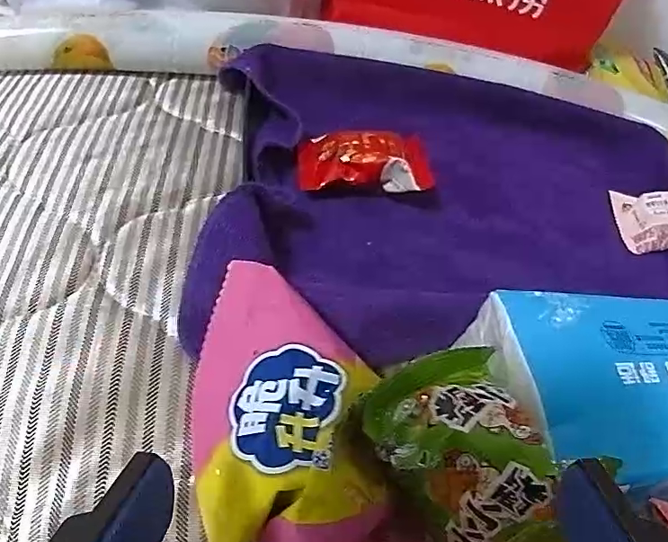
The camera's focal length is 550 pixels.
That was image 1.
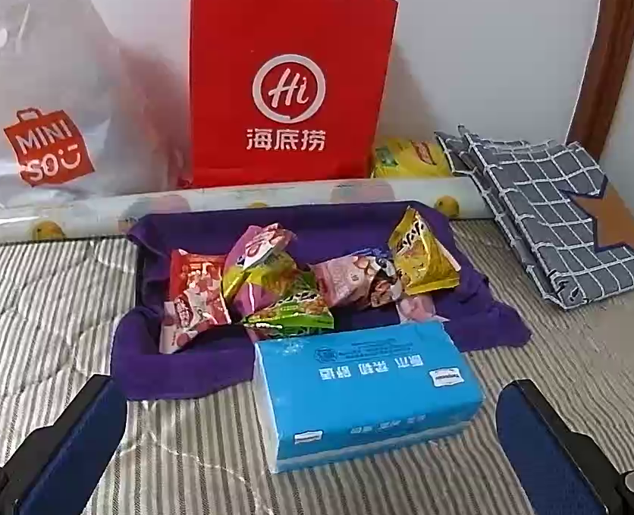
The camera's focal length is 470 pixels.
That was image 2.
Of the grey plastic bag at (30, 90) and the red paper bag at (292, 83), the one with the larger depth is the red paper bag.
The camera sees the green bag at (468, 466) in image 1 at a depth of 14.4 cm.
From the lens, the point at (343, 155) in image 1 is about 28.8 cm away.
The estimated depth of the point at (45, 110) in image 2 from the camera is 41.1 cm.
